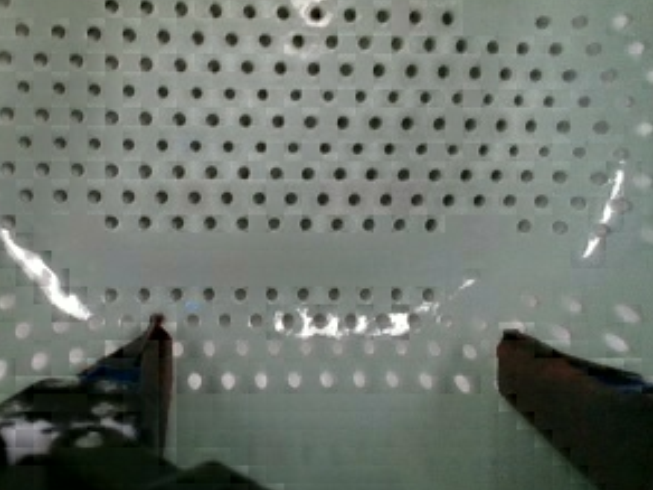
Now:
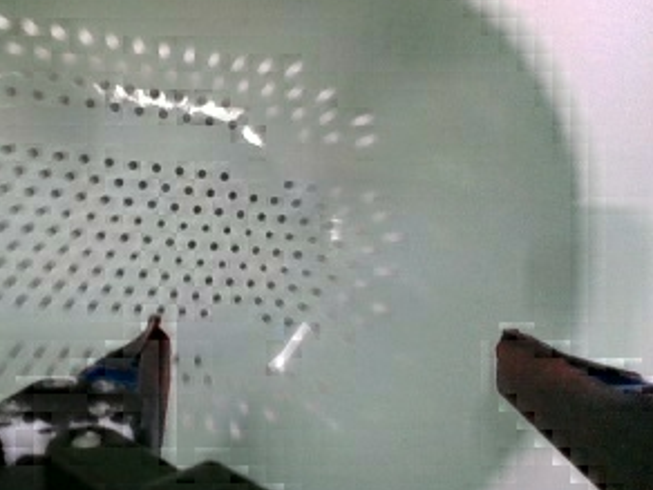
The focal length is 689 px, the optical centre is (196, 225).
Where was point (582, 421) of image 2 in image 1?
on the gripper
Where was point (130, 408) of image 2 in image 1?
on the gripper
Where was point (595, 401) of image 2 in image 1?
on the gripper
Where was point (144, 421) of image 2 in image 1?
on the gripper
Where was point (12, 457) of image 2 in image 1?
on the gripper
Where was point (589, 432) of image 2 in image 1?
on the gripper
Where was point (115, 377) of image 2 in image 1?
on the gripper
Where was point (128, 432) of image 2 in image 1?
on the gripper
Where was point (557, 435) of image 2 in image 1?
on the gripper
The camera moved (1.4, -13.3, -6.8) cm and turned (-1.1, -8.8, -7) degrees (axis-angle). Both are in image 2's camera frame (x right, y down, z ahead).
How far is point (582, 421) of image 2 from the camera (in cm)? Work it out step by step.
Same point in image 1: it moves with the camera, so can't triangulate
Depth by eye ≈ 13.6 cm
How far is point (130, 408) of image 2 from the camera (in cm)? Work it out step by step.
Same point in image 1: it moves with the camera, so can't triangulate
Depth by eye ≈ 11.5 cm
